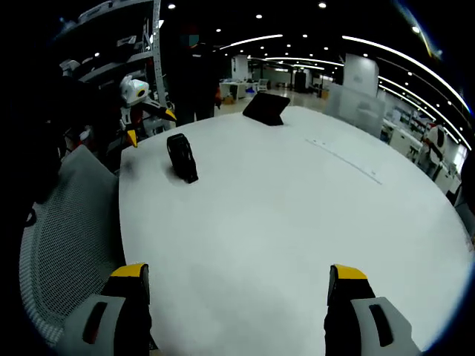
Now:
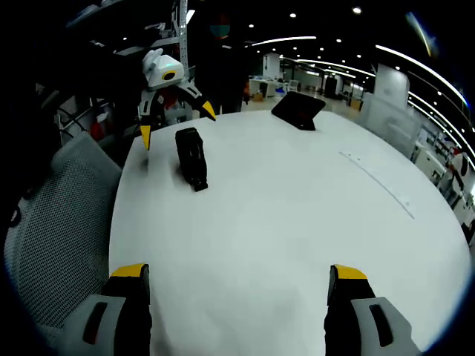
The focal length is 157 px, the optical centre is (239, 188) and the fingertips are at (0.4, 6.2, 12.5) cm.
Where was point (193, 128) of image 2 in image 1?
[180, 134]
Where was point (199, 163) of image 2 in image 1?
[189, 163]
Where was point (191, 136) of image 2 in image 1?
[180, 140]
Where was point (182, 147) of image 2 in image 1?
[175, 150]
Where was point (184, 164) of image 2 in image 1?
[176, 165]
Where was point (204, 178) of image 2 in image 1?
[195, 173]
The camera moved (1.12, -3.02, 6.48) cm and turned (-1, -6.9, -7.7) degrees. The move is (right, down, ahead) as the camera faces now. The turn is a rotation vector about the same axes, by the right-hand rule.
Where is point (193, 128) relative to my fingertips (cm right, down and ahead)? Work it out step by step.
Match in image 1: (180, 134)
Lens distortion: too large to triangulate
Depth ≈ 28.1 cm
Right of the camera ≈ -9.0 cm
Down from the camera ≈ -11.6 cm
Offset = (right, down, depth) - fingertips = (-9.0, -11.6, 28.1) - (0.4, 6.2, 12.5) = (-9.4, -17.8, 15.6) cm
Between the fingers? no
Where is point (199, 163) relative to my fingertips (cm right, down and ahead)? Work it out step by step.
Match in image 1: (189, 163)
Lens distortion: too large to triangulate
Depth ≈ 27.1 cm
Right of the camera ≈ -7.1 cm
Down from the camera ≈ -4.4 cm
Offset = (right, down, depth) - fingertips = (-7.1, -4.4, 27.1) - (0.4, 6.2, 12.5) = (-7.5, -10.6, 14.6) cm
Between the fingers? no
